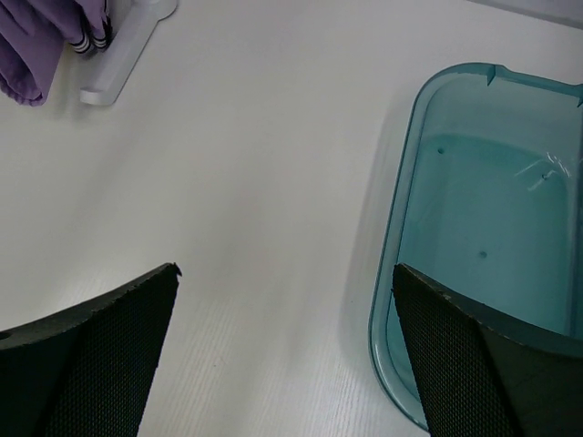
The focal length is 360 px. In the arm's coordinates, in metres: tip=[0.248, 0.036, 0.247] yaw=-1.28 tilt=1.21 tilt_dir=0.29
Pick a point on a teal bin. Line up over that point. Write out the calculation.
Teal bin: pixel (486, 213)
Going straight down, the gripper lands at: (281, 316)
Offset right in the image ≈ 0.237 m
Offset up in the image ≈ 0.117 m
Image right, in the arm's axes = (cos(yaw), sin(yaw)) = (cos(-1.28), sin(-1.28)) = (0.287, -0.958)
Image up, in the arm's axes = (-sin(yaw), cos(yaw)) = (0.958, 0.287)
Move = offset right × image right + offset up × image up = 0.237 × (0.287, -0.958) + 0.117 × (0.958, 0.287) = (0.180, -0.193) m
Goal = tip + move = (0.248, 0.036) + (0.180, -0.193) = (0.428, -0.157) m
Distance to move = √(0.180² + (-0.193)²) = 0.264 m
Lined up before moving (within 0.02 m)? 0.264 ≥ 0.02, so no
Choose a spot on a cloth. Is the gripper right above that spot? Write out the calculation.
Cloth: pixel (35, 26)
Going straight down, the gripper lands at: (281, 316)
Offset right in the image ≈ -0.253 m
Offset up in the image ≈ 0.271 m
Image right, in the arm's axes = (cos(yaw), sin(yaw)) = (cos(-1.28), sin(-1.28)) = (0.287, -0.958)
Image up, in the arm's axes = (-sin(yaw), cos(yaw)) = (0.958, 0.287)
Move = offset right × image right + offset up × image up = -0.253 × (0.287, -0.958) + 0.271 × (0.958, 0.287) = (0.187, 0.320) m
Goal = tip + move = (0.248, 0.036) + (0.187, 0.320) = (0.435, 0.356) m
Distance to move = √(0.187² + 0.320²) = 0.371 m
Lined up (within 0.02 m)? 0.371 ≥ 0.02, so no
